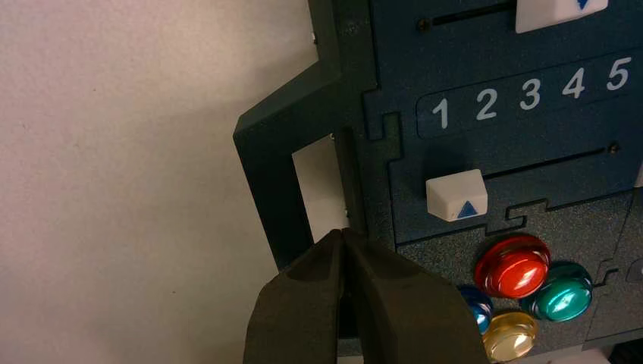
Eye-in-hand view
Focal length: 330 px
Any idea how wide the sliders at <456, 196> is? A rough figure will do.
roughly 2 centimetres
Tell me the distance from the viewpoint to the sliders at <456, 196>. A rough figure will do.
Close to 11 centimetres.
